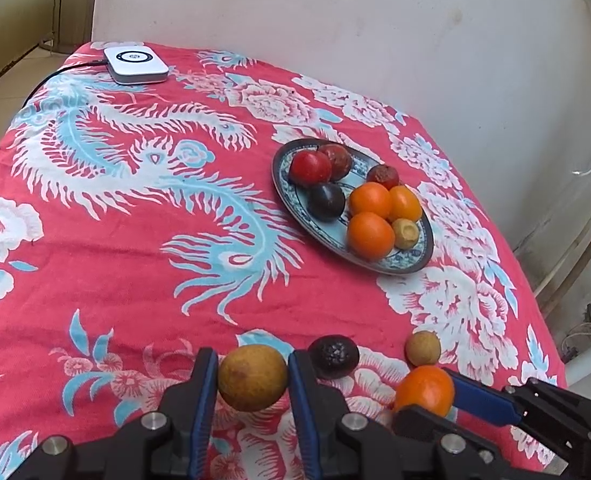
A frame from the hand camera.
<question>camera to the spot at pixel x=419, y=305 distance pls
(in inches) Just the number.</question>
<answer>9.0</answer>
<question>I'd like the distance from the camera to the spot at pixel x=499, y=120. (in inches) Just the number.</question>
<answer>23.1</answer>
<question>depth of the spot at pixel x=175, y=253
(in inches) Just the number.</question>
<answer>6.9</answer>
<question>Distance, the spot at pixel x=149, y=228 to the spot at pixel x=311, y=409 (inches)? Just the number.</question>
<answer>5.7</answer>
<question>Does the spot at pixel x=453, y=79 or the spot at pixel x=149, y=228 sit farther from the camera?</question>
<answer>spot at pixel x=453, y=79</answer>
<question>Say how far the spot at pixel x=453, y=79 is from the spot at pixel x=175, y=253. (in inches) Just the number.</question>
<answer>22.6</answer>
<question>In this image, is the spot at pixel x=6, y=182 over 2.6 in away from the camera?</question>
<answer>yes</answer>
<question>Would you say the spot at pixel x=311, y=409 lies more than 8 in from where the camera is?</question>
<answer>no</answer>
